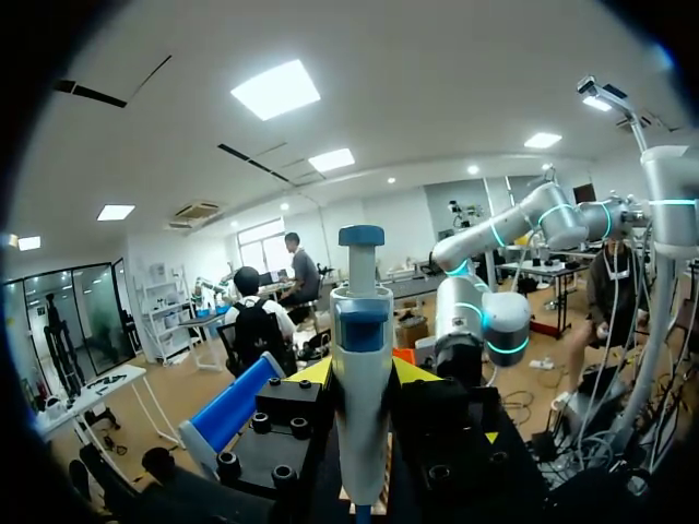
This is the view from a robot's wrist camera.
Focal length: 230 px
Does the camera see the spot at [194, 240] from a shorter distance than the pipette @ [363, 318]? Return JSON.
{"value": false}
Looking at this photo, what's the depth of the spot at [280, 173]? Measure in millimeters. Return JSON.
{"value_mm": 3132}
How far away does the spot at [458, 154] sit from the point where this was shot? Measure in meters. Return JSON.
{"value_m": 3.589}
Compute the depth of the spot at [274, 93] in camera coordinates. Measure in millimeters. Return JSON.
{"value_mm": 1313}
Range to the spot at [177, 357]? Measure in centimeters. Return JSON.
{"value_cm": 312.7}
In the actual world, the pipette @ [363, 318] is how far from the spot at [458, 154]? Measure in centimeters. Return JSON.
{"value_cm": 451.7}
